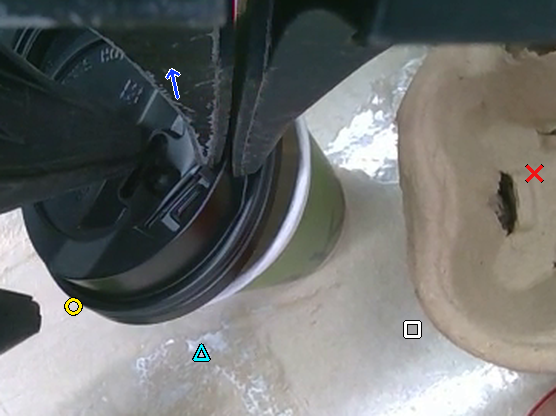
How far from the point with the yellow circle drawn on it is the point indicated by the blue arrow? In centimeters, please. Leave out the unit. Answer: 26.7
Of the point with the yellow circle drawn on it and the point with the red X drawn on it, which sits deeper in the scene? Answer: point with the yellow circle drawn on it
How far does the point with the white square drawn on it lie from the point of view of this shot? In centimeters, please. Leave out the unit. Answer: 26.1
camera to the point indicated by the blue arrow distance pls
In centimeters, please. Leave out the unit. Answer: 8.5
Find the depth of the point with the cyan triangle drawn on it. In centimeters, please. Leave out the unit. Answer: 29.1
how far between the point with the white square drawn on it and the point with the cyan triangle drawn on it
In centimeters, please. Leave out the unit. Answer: 10.1
